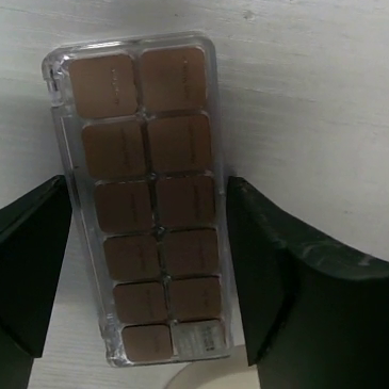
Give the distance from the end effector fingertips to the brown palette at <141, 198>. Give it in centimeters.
1.1 cm
